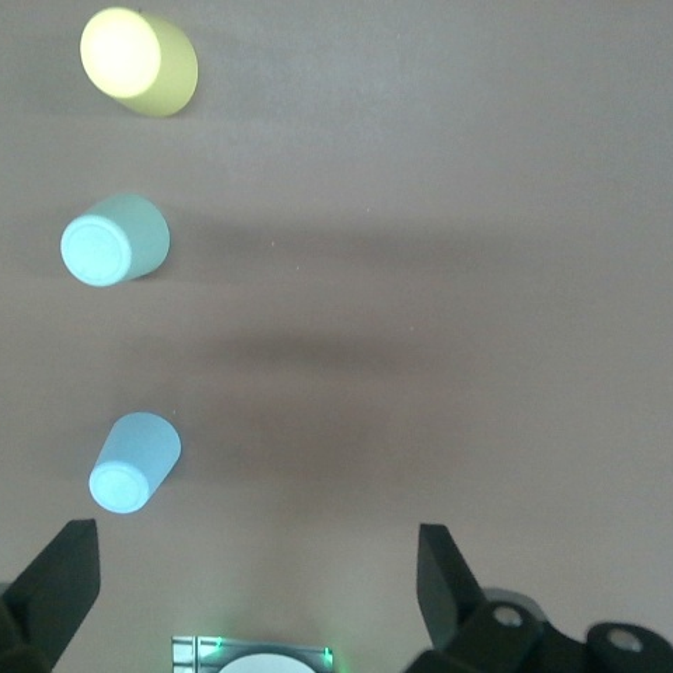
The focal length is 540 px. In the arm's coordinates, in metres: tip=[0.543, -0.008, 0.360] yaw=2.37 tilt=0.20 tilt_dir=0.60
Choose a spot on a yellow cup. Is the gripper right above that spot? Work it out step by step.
Yellow cup: pixel (138, 56)
Where the gripper would land: (298, 282)
Error right in the picture ≈ -0.106 m
Error up in the picture ≈ 0.180 m
Picture right, in the arm's axes = (cos(yaw), sin(yaw)) = (cos(2.37), sin(2.37)) = (-0.717, 0.697)
Picture up, in the arm's axes = (-sin(yaw), cos(yaw)) = (-0.697, -0.717)
Move = error right × picture right + error up × picture up = -0.106 × (-0.717, 0.697) + 0.180 × (-0.697, -0.717) = (-0.049, -0.203) m
New position = tip + move = (0.543, -0.008) + (-0.049, -0.203) = (0.494, -0.211) m
Length of the move = √((-0.049)² + (-0.203)²) = 0.209 m
Lined up (within 0.02 m)? 0.209 ≥ 0.02, so no
